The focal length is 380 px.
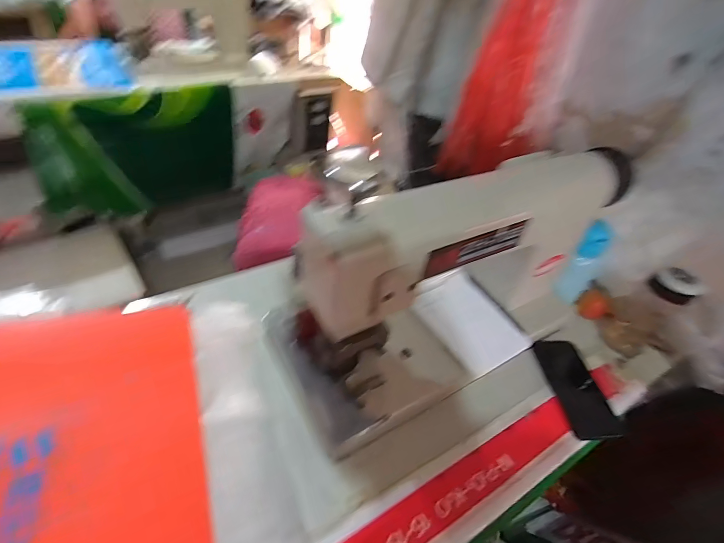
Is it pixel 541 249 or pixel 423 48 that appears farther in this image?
pixel 423 48

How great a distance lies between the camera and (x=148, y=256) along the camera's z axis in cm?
164.0

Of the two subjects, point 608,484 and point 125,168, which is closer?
point 608,484

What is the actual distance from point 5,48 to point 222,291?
54.94 inches

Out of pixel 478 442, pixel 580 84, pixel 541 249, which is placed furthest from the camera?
pixel 580 84

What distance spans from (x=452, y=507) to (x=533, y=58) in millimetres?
972

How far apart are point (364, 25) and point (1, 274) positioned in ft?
5.673

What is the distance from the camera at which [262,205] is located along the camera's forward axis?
3.586 feet

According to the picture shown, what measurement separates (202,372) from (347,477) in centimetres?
24.1

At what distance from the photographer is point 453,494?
472mm

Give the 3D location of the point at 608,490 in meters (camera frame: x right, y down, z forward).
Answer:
(0.651, 0.578, 0.992)

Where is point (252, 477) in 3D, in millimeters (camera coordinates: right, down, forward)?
(-130, 245, 447)

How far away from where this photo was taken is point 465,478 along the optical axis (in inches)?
19.09

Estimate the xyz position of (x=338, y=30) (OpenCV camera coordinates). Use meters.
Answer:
(-0.116, -1.173, 1.829)

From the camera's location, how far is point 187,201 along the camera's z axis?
1578 millimetres

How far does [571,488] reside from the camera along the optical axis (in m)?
1.063

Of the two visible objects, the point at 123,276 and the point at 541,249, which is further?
the point at 123,276

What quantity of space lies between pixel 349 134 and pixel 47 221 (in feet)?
4.461

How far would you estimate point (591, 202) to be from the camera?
0.607 metres

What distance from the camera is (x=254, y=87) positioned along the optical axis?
1.452 metres

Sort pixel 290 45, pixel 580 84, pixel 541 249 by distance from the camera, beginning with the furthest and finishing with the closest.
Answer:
pixel 290 45 → pixel 580 84 → pixel 541 249

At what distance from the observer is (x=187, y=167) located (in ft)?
4.987

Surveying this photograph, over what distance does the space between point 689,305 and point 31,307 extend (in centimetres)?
97.6
